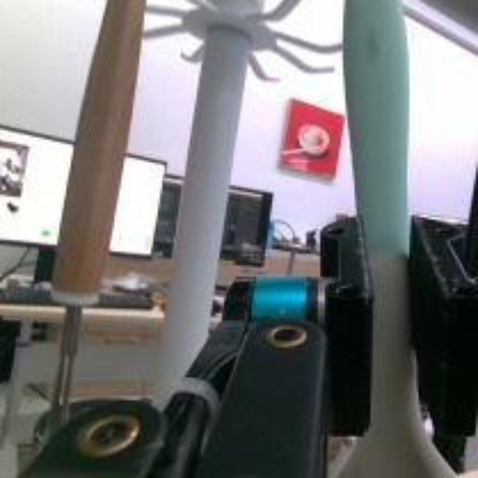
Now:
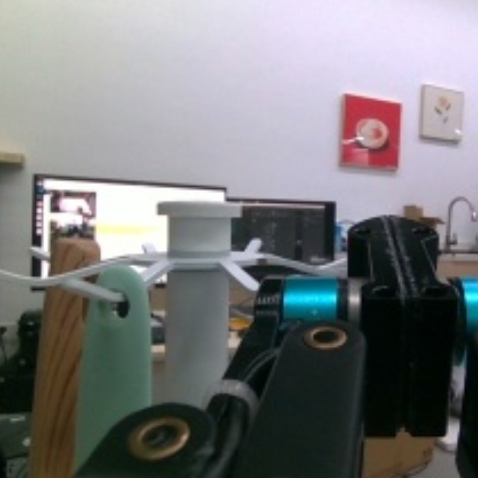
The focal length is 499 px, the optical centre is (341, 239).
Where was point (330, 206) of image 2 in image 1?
[268, 197]
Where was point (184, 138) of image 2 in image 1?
hidden
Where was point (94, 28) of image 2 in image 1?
out of view
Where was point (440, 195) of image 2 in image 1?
hidden
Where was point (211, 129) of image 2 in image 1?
[153, 111]
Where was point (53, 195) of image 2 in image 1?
out of view
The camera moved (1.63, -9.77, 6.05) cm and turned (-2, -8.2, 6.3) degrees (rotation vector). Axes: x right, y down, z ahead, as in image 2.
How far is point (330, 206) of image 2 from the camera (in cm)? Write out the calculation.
In image 1: (268, 197)
Lens distortion: small
With the camera's turn undone = (268, 197) rotated by (2, 8.2, -6.3) degrees = (335, 184)
Shift in y = 184 - 206 = -22 px
Pixels from centre = 184 - 239 = -55 px
Depth = (focal length * move down - pixels from centre * move ahead) / shift = (499 * (-9.77) - (-55) * 6.05) / (-22) = (-4875.23 - (-332.75)) / (-22) = -4542.48 / (-22) = 206.5 cm
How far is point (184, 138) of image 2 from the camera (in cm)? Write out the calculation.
In image 1: hidden, so can't triangulate
Depth ~ 292.7 cm
